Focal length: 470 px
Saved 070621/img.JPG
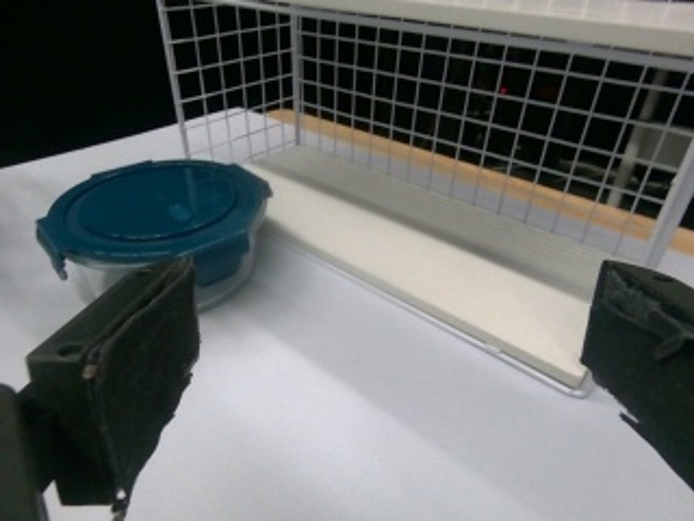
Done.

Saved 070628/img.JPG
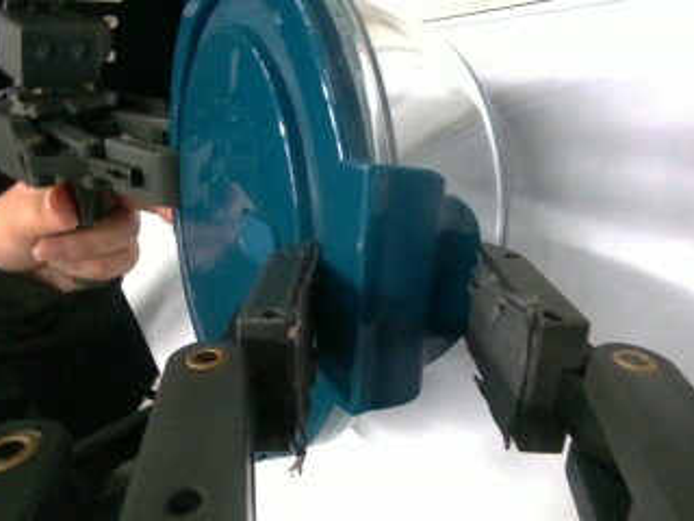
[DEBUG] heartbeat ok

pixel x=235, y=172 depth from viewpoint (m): 0.154
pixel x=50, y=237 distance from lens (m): 0.255
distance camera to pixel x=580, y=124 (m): 0.166
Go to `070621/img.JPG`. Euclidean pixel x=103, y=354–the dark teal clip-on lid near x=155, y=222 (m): 0.263
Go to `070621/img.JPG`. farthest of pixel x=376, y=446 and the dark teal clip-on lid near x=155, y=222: dark teal clip-on lid near x=155, y=222
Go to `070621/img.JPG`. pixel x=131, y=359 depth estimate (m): 0.069
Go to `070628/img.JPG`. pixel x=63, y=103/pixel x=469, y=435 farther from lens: pixel x=63, y=103
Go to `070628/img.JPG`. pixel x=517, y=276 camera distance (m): 0.084
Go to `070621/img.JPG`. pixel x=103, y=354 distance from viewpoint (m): 0.062
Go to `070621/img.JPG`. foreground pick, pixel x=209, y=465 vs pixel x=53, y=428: pixel x=53, y=428
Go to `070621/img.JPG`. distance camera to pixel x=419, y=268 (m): 0.370
